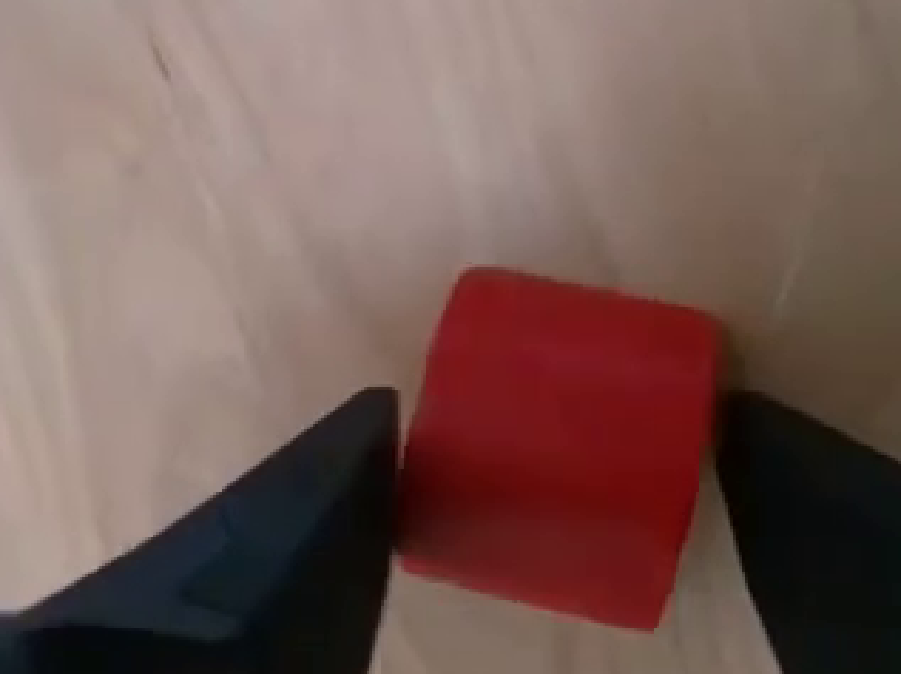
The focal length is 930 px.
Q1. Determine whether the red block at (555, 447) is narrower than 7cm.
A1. yes

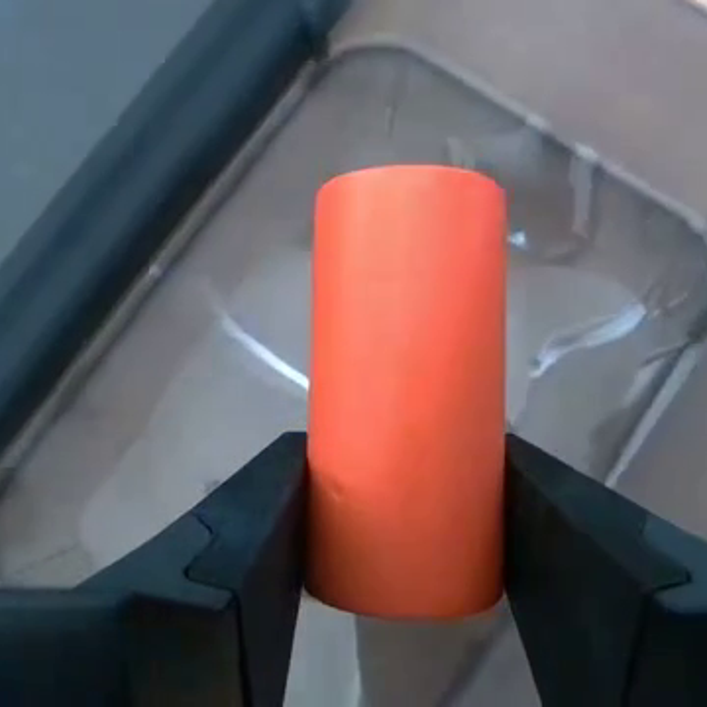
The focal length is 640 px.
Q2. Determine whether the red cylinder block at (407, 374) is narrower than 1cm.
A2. no

